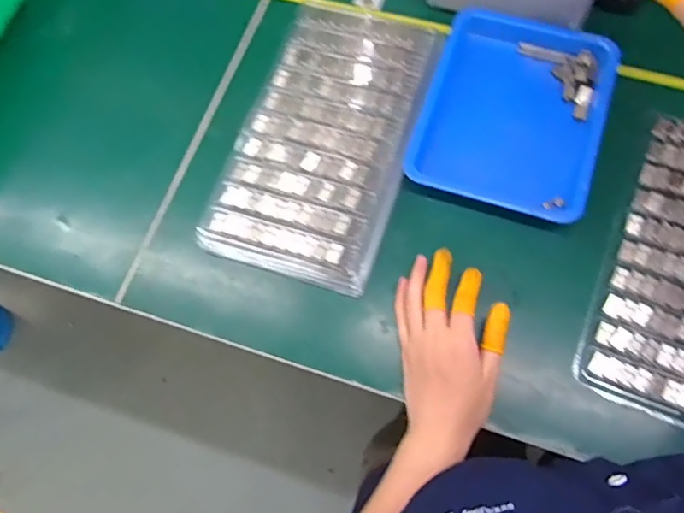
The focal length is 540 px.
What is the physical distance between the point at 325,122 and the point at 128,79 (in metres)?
0.394

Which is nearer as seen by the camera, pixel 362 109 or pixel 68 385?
pixel 362 109

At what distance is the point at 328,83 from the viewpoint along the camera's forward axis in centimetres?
55.7

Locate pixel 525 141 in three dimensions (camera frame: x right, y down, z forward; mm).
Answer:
(188, -118, 539)

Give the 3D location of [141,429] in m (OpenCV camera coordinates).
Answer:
(-0.454, 0.393, 1.254)

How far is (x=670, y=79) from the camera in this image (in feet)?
1.772

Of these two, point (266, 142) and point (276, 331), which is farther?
point (276, 331)

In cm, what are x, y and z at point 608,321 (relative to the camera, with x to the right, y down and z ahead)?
(23.8, 5.8, 46.5)

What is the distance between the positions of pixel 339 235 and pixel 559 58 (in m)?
0.310

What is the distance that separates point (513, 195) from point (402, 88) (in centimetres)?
15.8

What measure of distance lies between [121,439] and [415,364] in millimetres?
1032

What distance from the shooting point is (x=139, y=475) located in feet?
4.031

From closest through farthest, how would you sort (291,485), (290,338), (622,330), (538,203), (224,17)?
(622,330) → (538,203) → (224,17) → (290,338) → (291,485)

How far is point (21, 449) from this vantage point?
126.1cm

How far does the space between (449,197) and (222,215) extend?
8.59 inches

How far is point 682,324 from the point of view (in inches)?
17.89

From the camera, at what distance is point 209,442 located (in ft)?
4.066

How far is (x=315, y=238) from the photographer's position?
1.635 ft

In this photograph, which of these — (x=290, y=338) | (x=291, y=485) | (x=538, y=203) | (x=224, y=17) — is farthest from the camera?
(x=291, y=485)

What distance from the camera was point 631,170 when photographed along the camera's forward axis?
511 millimetres

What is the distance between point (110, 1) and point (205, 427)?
0.889 m

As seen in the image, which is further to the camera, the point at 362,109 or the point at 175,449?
the point at 175,449

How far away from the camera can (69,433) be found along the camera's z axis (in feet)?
4.157
